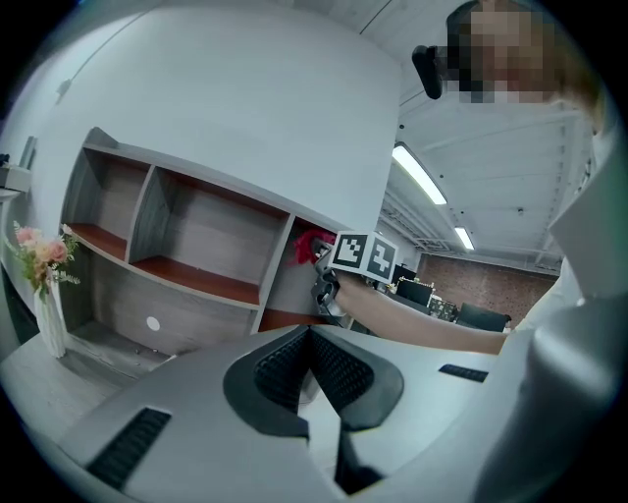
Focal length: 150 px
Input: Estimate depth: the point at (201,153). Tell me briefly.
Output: It's about 30.6 cm away.
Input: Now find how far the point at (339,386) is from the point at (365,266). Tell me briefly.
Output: Looks like 15.0 cm.
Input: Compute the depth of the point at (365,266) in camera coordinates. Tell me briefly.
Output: Somewhere near 19.4 cm.
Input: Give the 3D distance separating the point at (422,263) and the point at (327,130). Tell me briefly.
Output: Looks like 584.1 cm.
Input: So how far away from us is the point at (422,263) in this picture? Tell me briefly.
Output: Roughly 467.6 cm from the viewpoint.
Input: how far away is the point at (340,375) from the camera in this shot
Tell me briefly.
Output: I'd say 7.1 cm.
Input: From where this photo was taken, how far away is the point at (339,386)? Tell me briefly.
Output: I'd estimate 6.9 cm.
